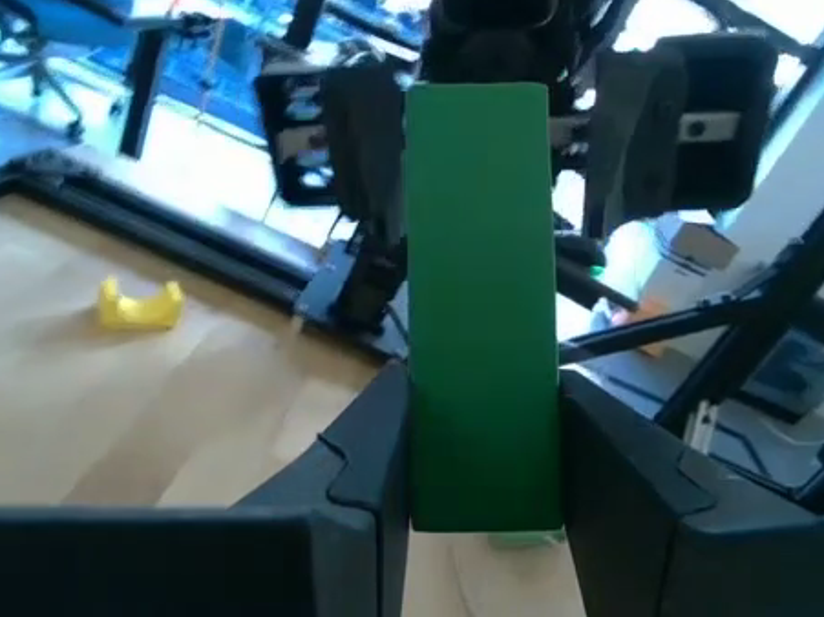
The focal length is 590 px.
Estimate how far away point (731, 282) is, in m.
3.063
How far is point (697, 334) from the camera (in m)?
0.622
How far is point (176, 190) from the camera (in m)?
0.694
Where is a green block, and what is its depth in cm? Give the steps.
Location: (485, 364)
Opposite edges: (475, 85), (487, 530)
Apparent size = √((487 − 475)² + (530 − 85)²) = 445 px
Real size ≈ 7.2 cm
Distance = focal length × real size ÷ apparent size = 590 × 7.2 ÷ 445 = 9.5 cm
